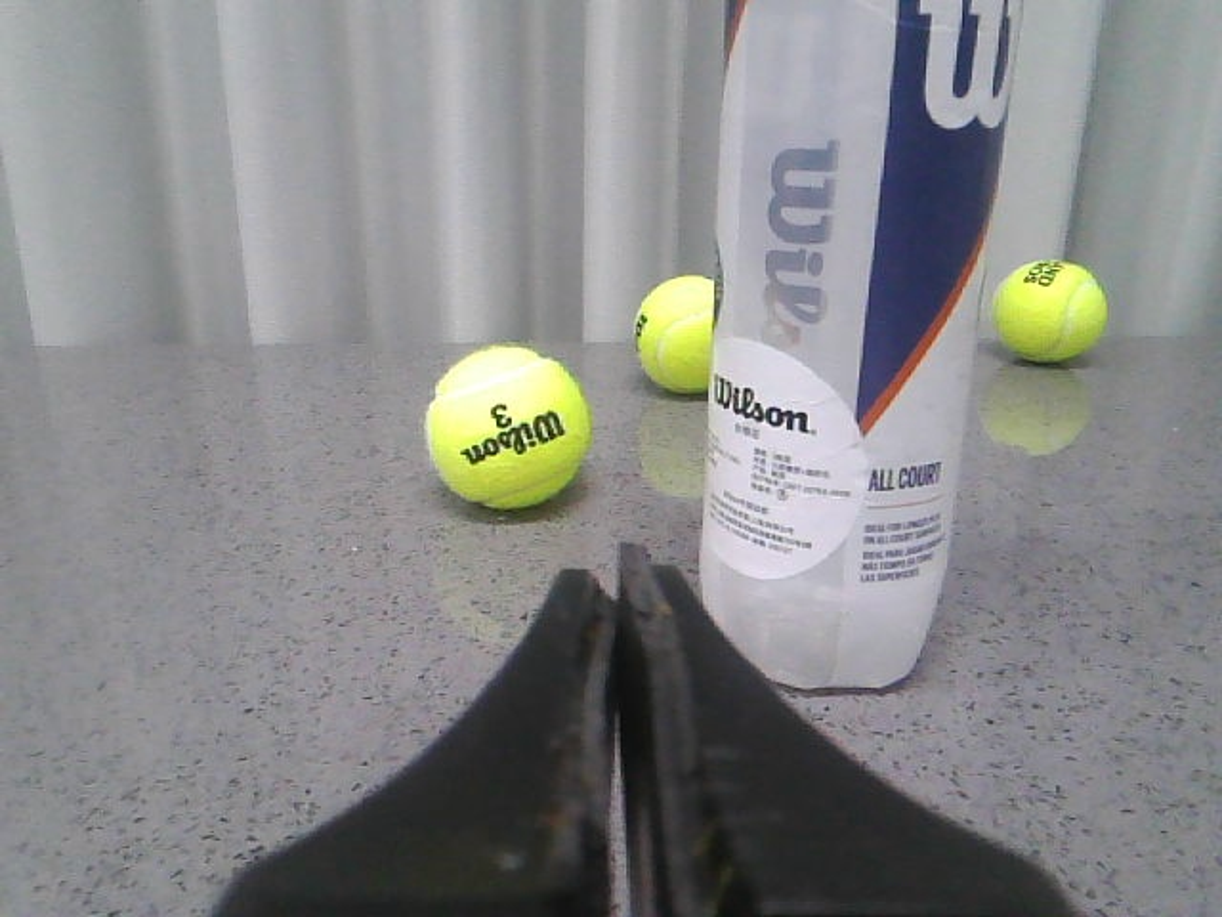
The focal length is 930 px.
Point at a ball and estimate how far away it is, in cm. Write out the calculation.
Location: (506, 421)
Edges: (426, 427), (590, 427)
Size in the image = 590 - 426 = 164 px
Actual size ≈ 6.7 cm
Depth = focal length × actual size / size in the image = 930 × 6.7 / 164 = 38.0 cm
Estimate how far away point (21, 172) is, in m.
0.590
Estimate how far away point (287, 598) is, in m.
0.327
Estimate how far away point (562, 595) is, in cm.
11.3
